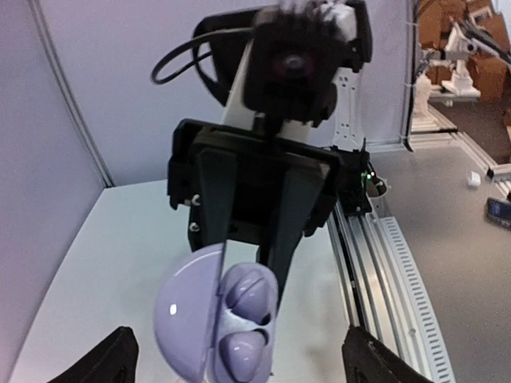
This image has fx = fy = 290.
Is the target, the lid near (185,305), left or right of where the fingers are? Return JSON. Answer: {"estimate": "left"}
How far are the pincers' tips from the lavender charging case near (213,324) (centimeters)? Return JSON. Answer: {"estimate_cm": 1.8}
